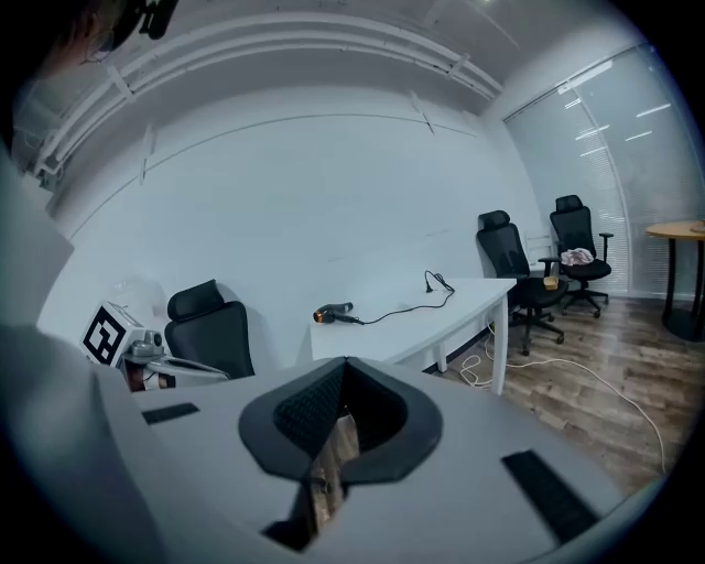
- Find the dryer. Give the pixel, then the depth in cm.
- column 331, row 314, 78.8 centimeters
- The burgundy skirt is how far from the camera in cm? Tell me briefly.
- I can't see the burgundy skirt here.
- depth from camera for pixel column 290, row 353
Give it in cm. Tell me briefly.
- Depth: 90.7 centimeters.
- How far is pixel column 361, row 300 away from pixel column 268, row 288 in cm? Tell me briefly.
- My estimate is 55.3 centimeters.
